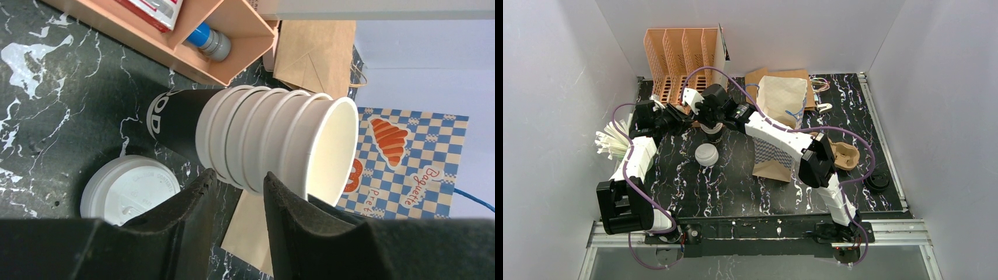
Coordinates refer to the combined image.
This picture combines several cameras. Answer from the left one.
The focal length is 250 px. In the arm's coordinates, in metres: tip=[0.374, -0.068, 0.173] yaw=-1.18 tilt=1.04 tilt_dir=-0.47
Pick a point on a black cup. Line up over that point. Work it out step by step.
Black cup: at (172, 125)
Going straight down, the gripper lands at: (111, 132)
Error right in the picture: about 0.026 m
Error up in the picture: about 0.011 m
Picture right, in the arm's axes = (cos(yaw), sin(yaw)) = (cos(-1.18), sin(-1.18)) = (0.381, -0.925)
Picture up, in the arm's axes = (-sin(yaw), cos(yaw)) = (0.925, 0.381)
Move = error right * picture right + error up * picture up = 0.026 * (0.381, -0.925) + 0.011 * (0.925, 0.381) = (0.020, -0.020) m
Goal = tip + move = (0.374, -0.068) + (0.020, -0.020) = (0.394, -0.088) m
Distance to move = sqrt(0.020^2 + (-0.020)^2) = 0.028 m
Lined up to begin with (within 0.02 m)? 0.028 >= 0.02, so no
